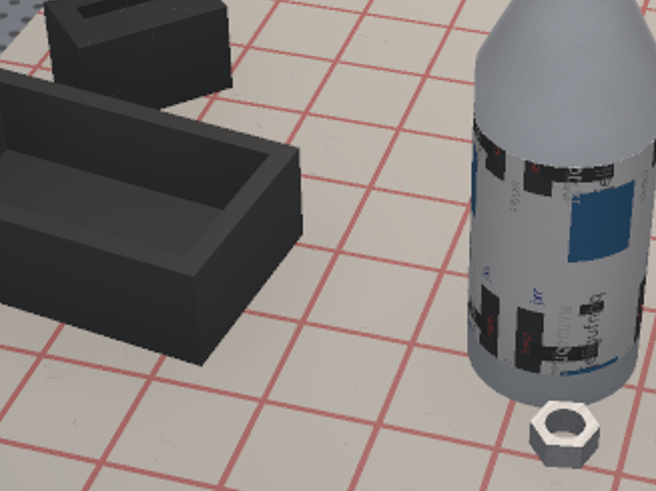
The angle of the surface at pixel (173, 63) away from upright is 0°.
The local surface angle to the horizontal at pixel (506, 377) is 90°.
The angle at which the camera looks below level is 40°.
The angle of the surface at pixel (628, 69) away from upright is 26°.
